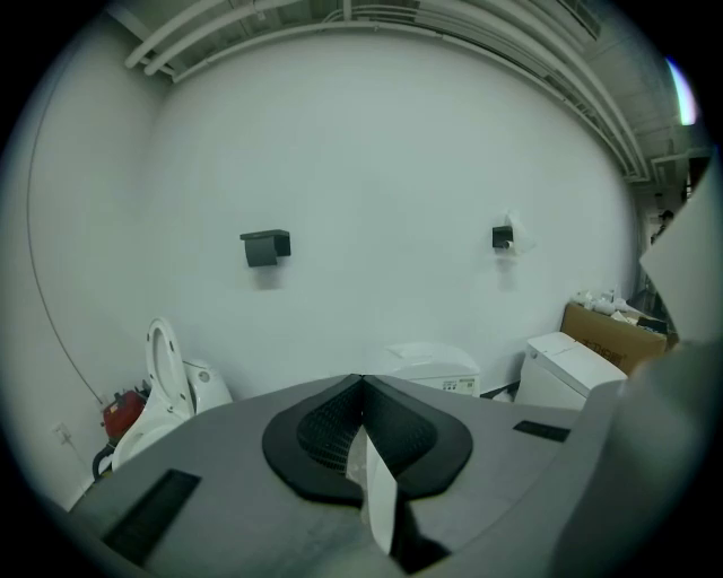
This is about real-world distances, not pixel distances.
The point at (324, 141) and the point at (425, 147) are 48.1cm apart.
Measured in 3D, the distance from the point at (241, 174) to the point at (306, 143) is 35.8cm.
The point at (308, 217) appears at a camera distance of 70.9cm.
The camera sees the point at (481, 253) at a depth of 77.0cm.
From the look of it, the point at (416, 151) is 66.3cm from the camera.
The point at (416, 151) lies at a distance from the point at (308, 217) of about 59.9cm.
